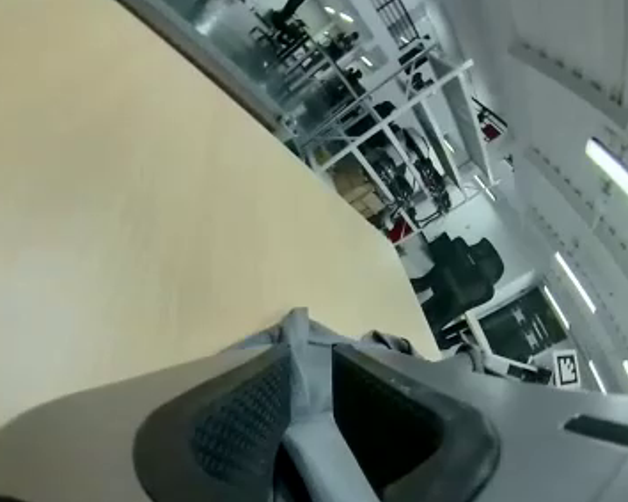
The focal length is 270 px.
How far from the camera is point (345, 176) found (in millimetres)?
2883

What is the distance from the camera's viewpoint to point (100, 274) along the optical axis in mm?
139

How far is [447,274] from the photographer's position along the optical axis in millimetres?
1703

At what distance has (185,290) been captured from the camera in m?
0.189

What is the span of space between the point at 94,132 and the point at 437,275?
1.932 meters

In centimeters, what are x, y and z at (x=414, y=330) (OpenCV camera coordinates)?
(22.8, 18.6, 59.1)

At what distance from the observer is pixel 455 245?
5.671 feet

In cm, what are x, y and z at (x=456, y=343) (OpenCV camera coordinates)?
(103.9, 69.3, 181.4)

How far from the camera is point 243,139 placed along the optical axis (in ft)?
1.268

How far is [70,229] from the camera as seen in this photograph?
5.12 inches

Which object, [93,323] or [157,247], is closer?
[93,323]

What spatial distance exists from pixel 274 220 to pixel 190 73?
0.278 metres

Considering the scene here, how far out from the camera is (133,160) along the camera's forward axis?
194 mm

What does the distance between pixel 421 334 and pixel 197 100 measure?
2.174 ft

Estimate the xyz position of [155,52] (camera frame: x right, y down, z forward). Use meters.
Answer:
(-0.228, -0.279, 0.284)

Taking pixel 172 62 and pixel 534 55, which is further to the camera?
pixel 534 55

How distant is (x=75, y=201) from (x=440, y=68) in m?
2.990

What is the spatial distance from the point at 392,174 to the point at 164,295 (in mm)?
2971

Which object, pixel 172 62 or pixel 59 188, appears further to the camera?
pixel 172 62

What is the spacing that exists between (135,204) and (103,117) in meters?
0.093

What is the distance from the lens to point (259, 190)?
35.0 centimetres

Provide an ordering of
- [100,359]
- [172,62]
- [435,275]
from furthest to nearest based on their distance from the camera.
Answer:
1. [435,275]
2. [172,62]
3. [100,359]

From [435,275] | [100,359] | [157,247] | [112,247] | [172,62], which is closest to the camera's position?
[100,359]
